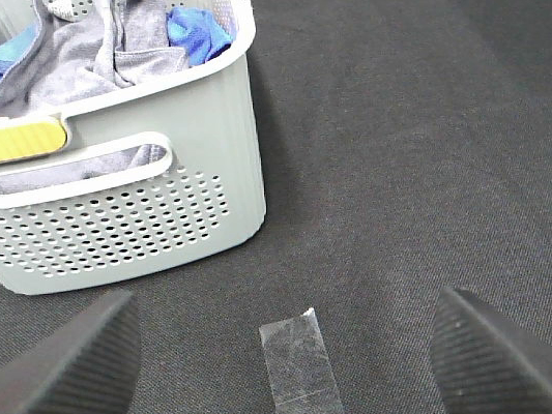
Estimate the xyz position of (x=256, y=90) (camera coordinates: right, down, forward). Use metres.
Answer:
(-0.022, -0.129, 0.561)

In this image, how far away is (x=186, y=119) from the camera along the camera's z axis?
31.0 cm

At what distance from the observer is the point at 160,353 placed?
14.90 inches

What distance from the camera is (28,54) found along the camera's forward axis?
18.56 inches

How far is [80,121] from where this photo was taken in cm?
28.2

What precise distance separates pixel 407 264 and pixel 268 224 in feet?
0.397

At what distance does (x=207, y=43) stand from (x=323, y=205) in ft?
0.652

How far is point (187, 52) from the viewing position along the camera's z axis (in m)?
0.489

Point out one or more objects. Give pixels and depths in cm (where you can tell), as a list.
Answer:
- pale grey perforated laundry basket (164,215): 36.9 cm
- dark bench (422,121): 50.5 cm
- bright blue cloth (199,33): 49.6 cm
- clear tape strip (302,359)
- slate-grey towel (91,59): 50.1 cm

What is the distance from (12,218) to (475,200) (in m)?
0.356

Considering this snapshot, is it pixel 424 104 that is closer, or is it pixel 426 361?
pixel 426 361

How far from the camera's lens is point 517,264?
1.292ft

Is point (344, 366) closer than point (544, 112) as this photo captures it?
Yes

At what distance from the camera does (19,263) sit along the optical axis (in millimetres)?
377

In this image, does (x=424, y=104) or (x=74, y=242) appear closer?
(x=74, y=242)

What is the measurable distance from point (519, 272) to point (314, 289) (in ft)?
0.511

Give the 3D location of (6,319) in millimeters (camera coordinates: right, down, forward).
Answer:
(-211, 88, 411)

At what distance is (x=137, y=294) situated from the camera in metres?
0.412
